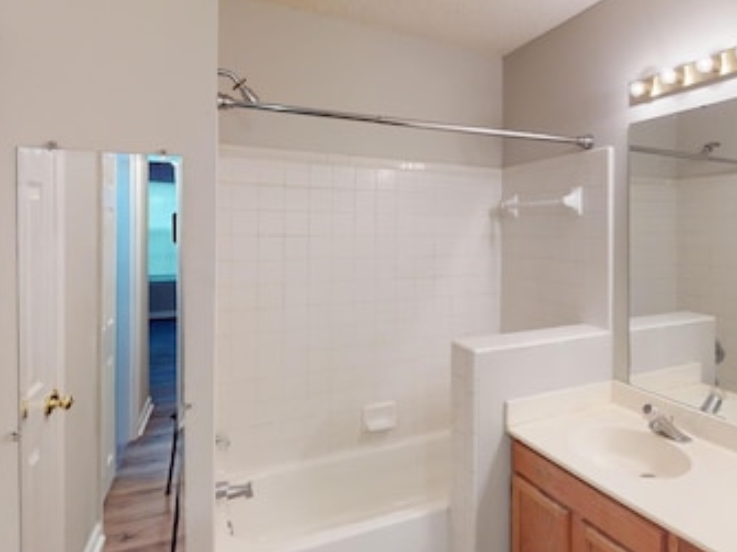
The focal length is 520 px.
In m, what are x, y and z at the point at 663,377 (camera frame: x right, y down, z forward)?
(1.20, 0.41, 1.89)

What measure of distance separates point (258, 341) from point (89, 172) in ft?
4.89

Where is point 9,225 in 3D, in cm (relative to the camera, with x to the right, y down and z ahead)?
(-73, -10, 136)

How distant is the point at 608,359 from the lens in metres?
2.12

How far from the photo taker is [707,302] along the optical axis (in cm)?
174

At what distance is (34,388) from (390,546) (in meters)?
1.37

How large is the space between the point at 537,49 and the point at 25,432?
2.66m

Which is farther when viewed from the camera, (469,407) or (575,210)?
(575,210)

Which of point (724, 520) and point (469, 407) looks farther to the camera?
point (469, 407)

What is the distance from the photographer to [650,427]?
1.75 m

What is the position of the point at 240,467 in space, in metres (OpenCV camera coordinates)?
(-0.58, 0.94, 2.74)

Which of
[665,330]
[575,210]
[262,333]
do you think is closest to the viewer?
[665,330]

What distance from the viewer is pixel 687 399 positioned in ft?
5.79

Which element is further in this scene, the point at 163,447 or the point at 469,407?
the point at 469,407

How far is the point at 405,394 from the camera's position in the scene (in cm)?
301

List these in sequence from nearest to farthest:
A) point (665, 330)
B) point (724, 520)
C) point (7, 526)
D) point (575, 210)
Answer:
1. point (724, 520)
2. point (7, 526)
3. point (665, 330)
4. point (575, 210)

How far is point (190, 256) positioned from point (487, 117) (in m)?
2.14

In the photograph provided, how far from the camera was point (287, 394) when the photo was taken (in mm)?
2831

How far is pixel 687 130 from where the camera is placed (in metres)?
1.79

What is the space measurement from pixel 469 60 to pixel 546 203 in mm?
1050

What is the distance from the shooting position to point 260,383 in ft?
9.17

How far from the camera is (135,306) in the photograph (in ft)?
5.15

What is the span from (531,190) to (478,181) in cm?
38
